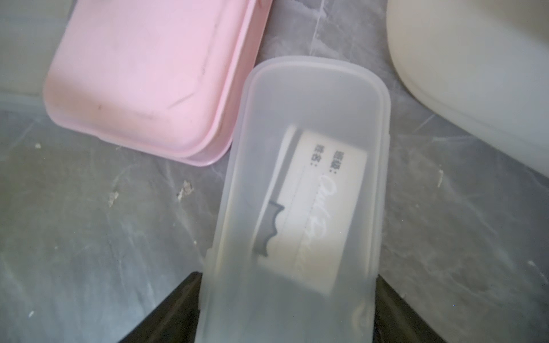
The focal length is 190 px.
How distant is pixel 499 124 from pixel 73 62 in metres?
0.210

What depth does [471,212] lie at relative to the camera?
10.2cm

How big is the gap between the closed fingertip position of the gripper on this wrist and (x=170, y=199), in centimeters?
7.5

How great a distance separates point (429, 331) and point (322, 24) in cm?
14.6

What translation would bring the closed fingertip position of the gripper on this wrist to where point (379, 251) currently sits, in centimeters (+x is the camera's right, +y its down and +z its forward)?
(5.2, -1.2, 0.6)

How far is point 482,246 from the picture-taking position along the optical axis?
0.100m

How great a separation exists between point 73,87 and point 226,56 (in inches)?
2.88

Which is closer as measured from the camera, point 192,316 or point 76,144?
point 192,316

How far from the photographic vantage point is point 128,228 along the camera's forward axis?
0.111 metres

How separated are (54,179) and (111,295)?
74 millimetres

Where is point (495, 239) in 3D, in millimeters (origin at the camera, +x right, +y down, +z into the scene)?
(112, 32, 100)

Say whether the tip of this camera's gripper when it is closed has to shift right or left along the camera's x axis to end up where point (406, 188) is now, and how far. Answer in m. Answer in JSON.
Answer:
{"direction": "right", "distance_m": 0.069}

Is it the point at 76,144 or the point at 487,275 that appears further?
the point at 76,144

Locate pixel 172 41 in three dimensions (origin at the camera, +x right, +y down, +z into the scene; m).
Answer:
(-0.050, -0.058, 0.090)

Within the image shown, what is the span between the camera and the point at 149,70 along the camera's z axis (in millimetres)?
89

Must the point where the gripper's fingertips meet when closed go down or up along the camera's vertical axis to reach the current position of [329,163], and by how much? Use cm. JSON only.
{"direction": "up", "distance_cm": 5.4}

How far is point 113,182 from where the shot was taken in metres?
0.114

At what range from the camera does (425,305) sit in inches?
3.86

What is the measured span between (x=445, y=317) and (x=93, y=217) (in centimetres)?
19.8

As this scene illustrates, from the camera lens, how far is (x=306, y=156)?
9.3cm

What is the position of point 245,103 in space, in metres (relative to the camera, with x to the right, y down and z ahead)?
(-0.018, -0.034, 0.102)

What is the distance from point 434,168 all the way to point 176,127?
5.23 inches

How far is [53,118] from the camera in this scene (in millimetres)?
94

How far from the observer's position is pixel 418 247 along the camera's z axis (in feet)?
0.332
